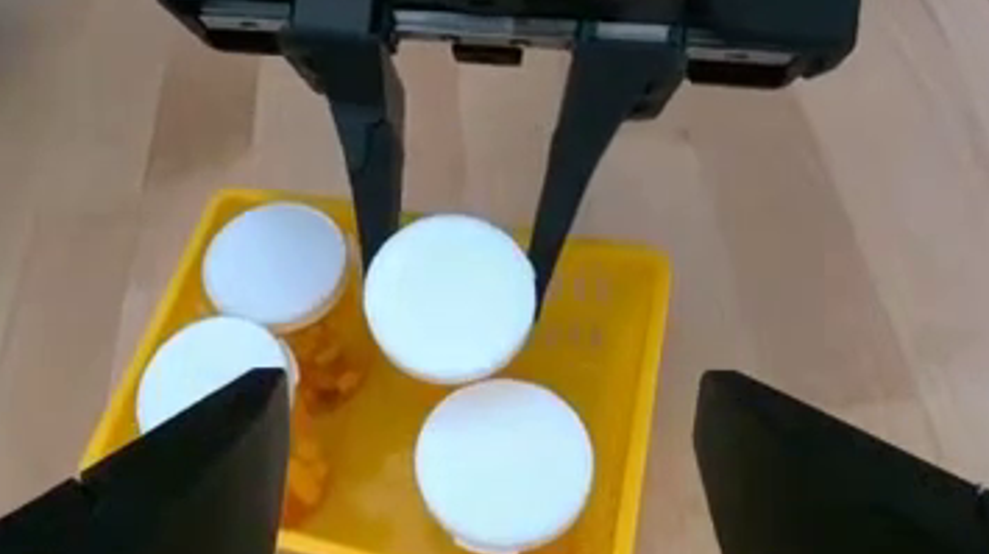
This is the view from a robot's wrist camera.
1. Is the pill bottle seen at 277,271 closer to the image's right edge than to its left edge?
No.
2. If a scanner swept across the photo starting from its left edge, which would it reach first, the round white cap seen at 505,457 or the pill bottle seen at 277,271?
The pill bottle.
